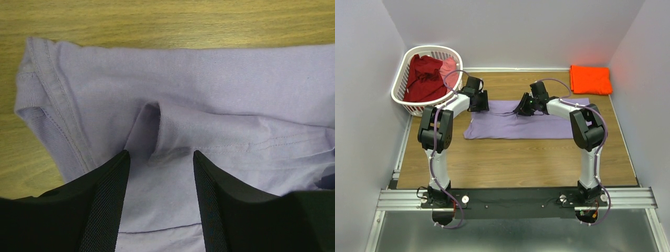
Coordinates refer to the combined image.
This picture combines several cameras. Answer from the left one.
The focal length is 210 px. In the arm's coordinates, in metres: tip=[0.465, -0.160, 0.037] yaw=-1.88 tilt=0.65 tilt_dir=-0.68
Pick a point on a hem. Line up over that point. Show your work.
Hem: at (161, 154)
Where the gripper would land: (160, 154)
Gap right in the picture ~ 0.000 m
Gap up in the picture ~ 0.000 m
Picture right, in the arm's axes = (cos(yaw), sin(yaw)) = (cos(-1.88), sin(-1.88)) = (-0.304, -0.953)
Picture up, in the arm's axes = (-sin(yaw), cos(yaw)) = (0.953, -0.304)
Move = gap right * picture right + gap up * picture up = 0.000 * (-0.304, -0.953) + 0.000 * (0.953, -0.304) = (0.000, 0.000) m
Goal = tip + move = (0.465, -0.160) + (0.000, 0.000) = (0.465, -0.160) m
Distance to move = sqrt(0.000**2 + 0.000**2) = 0.000 m
Lined up already (within 0.02 m)? 0.000 < 0.02, so yes
